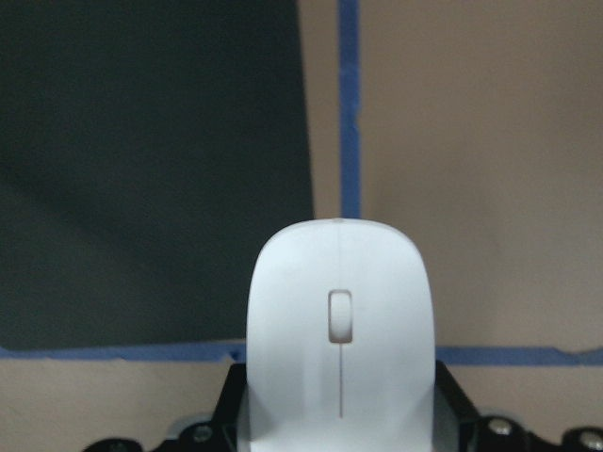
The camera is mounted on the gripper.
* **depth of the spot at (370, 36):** 204 mm
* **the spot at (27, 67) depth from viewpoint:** 200 mm
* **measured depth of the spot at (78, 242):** 210 mm
